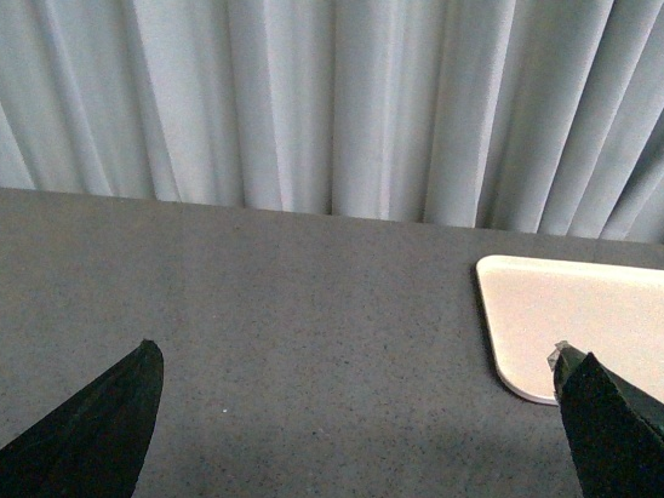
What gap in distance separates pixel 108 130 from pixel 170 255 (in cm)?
23.9

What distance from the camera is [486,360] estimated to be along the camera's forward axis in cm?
45.1

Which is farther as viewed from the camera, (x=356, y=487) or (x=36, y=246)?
(x=36, y=246)

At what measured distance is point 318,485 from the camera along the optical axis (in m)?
0.332

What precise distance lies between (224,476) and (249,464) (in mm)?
19

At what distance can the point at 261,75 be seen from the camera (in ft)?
1.955

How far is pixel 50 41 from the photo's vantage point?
601 mm

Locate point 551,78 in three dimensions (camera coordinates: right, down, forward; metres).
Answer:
(0.250, -0.194, 0.561)

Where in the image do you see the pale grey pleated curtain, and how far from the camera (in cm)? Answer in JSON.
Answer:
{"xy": [288, 81], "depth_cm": 62.0}

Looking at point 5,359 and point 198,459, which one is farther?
point 5,359

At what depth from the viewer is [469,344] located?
0.469m

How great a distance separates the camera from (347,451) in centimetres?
35.8

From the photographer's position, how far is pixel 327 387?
413 mm

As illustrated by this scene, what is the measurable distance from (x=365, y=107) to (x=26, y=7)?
17.81 inches

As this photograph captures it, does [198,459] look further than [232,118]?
No

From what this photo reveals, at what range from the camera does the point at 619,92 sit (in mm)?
546

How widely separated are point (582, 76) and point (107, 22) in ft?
1.874

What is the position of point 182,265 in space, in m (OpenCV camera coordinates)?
(-0.181, 0.021, 0.578)
